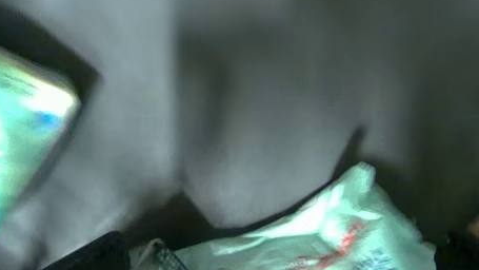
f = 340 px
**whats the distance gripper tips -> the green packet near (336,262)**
The green packet near (336,262) is 8.2 cm away.

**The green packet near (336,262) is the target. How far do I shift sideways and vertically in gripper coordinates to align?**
It's 2.8 cm right and 5.7 cm down.

